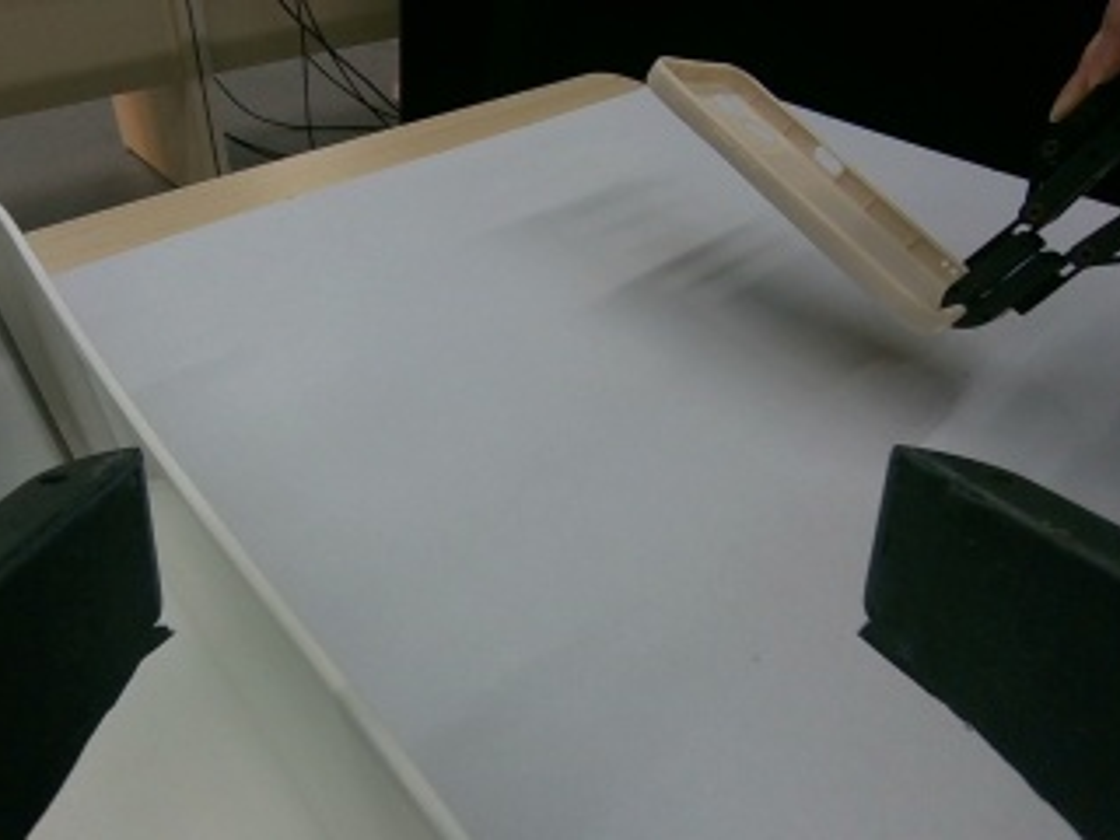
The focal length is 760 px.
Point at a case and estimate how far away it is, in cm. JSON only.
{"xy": [803, 187], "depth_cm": 33.5}
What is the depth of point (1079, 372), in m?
0.347
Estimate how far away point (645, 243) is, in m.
0.426
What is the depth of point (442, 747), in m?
0.210
